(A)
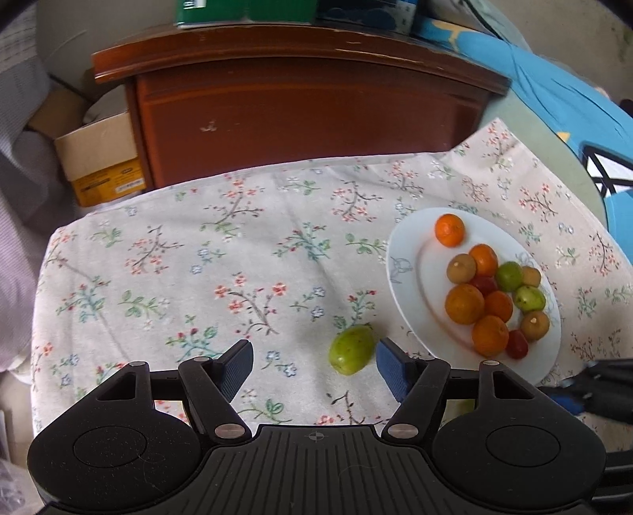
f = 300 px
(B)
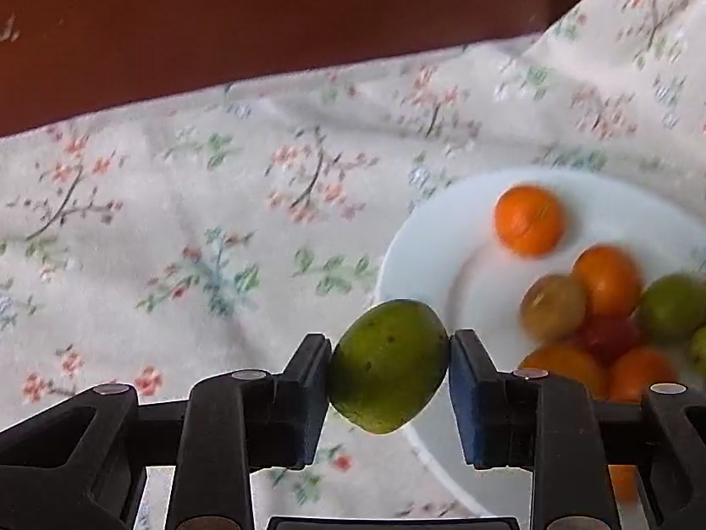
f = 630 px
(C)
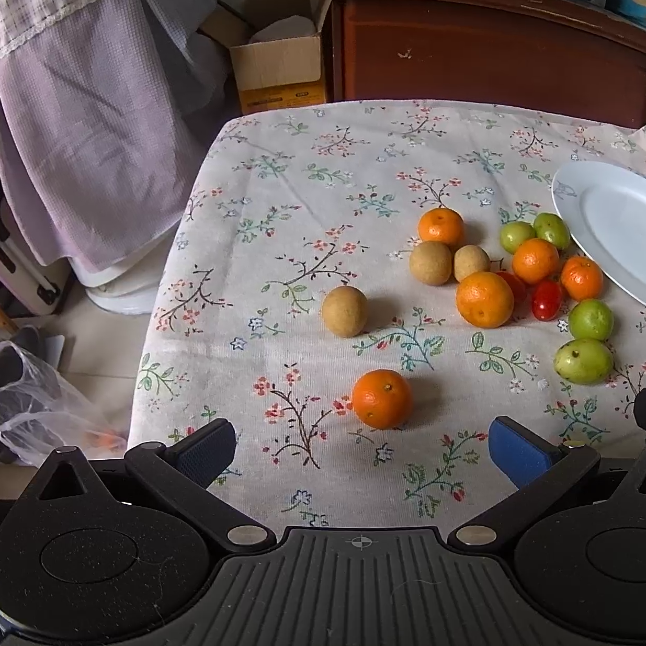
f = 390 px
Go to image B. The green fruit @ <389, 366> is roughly 3.3 cm across.
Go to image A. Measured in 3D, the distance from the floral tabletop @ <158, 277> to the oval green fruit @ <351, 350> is 16.2 cm.
